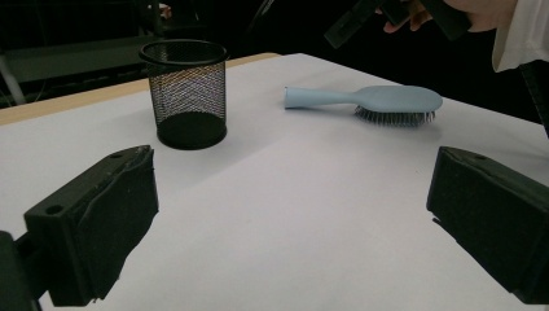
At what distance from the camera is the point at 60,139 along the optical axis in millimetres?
309

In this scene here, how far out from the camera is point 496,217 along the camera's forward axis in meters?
0.069

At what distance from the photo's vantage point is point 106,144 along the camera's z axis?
0.309 metres

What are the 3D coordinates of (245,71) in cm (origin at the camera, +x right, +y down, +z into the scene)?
(-5.5, -16.0, 53.9)

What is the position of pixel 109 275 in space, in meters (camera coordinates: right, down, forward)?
(-0.040, 0.029, 0.068)

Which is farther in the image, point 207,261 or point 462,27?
point 462,27

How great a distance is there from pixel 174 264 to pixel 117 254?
0.142 m

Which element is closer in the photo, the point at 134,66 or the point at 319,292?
the point at 319,292

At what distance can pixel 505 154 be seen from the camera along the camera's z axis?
370mm

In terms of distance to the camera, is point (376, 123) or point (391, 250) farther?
point (376, 123)

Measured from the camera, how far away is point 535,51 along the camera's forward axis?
0.276 metres

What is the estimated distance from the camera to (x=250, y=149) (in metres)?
0.325

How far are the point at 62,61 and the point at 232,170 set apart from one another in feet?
5.099

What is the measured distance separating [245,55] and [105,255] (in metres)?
0.937

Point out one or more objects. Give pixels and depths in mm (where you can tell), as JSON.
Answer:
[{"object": "hairbrush", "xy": [376, 101], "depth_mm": 386}, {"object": "mesh cup", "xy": [187, 91]}]

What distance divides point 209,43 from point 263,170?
0.158m

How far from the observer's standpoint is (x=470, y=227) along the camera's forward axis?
3.01 inches

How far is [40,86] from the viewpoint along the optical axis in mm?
1444
